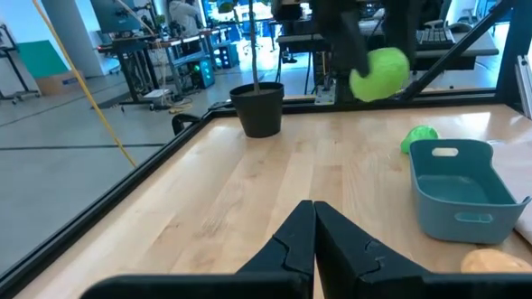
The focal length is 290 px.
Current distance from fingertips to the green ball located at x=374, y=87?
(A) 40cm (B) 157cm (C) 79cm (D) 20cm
(D)
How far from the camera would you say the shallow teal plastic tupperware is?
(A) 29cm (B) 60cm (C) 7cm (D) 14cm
(A)
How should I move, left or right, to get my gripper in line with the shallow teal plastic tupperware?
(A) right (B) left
(A)
